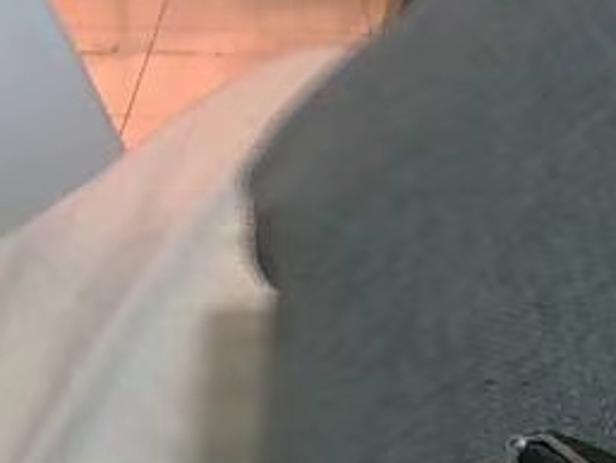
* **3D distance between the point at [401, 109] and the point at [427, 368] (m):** 0.09
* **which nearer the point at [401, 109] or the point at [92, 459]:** point at [401, 109]
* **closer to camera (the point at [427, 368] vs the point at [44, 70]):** point at [427, 368]
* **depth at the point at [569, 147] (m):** 0.17
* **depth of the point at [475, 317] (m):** 0.15
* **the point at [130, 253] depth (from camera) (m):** 0.47
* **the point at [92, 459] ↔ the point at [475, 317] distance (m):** 0.28
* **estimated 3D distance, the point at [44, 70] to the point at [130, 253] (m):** 0.32
